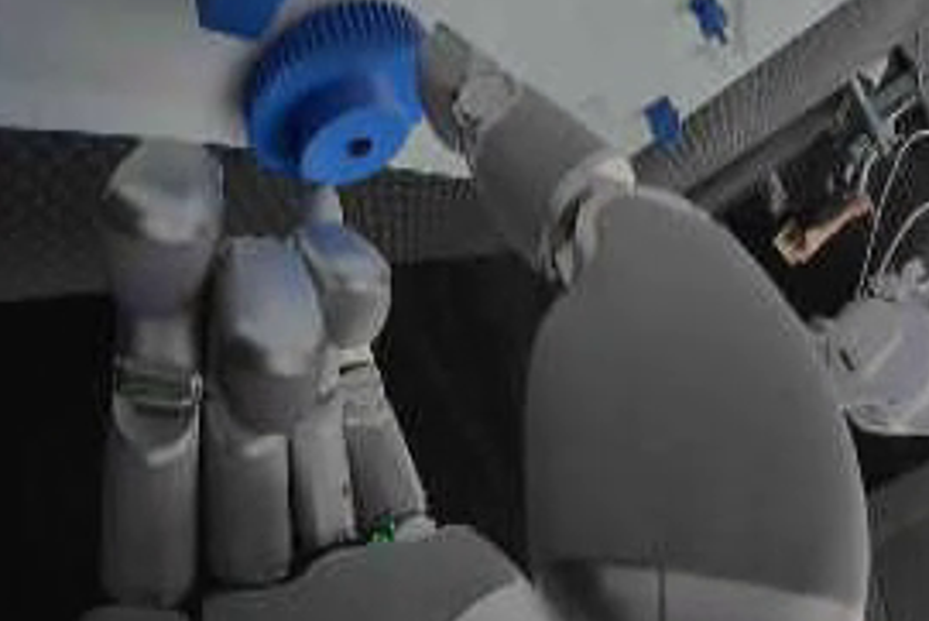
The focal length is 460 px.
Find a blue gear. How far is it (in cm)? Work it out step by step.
Pixel: (330, 97)
Endpoints: (334, 5), (334, 183)
Apparent size = 183 − 5 = 178 px
True size ≈ 4.5 cm
Distance from the camera = focal length × true size ÷ apparent size = 460 × 4.5 ÷ 178 = 11.6 cm
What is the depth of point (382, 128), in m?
0.133
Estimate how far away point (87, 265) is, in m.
0.165
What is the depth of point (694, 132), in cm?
39.6
